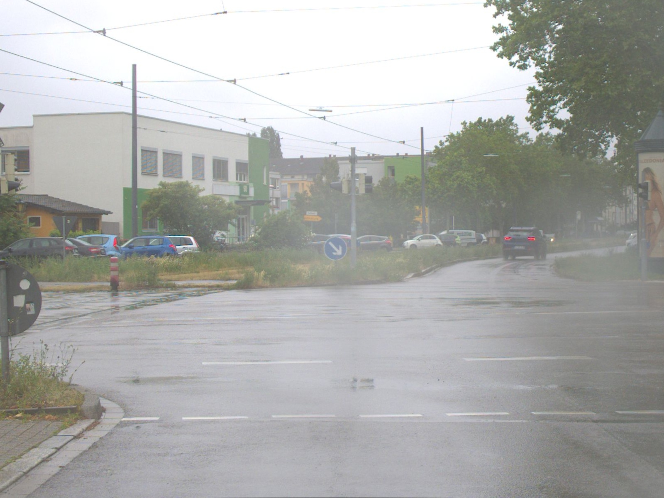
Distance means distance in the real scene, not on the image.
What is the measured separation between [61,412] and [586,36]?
4155cm

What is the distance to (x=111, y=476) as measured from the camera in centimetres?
861

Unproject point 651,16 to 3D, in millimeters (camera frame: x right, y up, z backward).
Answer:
(11082, 7997, -49321)

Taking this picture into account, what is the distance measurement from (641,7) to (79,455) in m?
42.5

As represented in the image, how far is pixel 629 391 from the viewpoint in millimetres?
13298

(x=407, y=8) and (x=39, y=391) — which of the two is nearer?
(x=39, y=391)

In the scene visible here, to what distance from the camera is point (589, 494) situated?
315 inches

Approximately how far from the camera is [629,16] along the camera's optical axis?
48942mm

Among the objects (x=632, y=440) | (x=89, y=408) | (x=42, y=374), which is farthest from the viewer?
(x=42, y=374)

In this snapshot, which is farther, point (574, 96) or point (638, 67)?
point (574, 96)

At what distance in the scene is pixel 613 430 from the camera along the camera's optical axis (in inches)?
419

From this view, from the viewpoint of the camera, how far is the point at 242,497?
7936 millimetres

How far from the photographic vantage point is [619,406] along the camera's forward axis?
38.7 feet

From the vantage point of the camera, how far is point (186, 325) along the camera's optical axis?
2080 centimetres

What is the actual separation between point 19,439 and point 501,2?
47259mm

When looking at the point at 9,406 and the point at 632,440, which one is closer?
the point at 632,440

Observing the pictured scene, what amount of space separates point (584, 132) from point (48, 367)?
48.7 metres

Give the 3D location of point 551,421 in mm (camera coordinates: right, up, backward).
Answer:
(1674, -1304, -10844)

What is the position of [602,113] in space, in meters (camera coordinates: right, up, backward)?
(10.61, 5.26, -55.78)

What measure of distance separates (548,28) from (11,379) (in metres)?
40.9

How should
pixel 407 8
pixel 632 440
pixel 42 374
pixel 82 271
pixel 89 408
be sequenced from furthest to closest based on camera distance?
1. pixel 82 271
2. pixel 407 8
3. pixel 42 374
4. pixel 89 408
5. pixel 632 440

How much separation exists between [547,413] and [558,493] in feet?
11.5

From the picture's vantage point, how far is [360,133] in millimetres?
36018
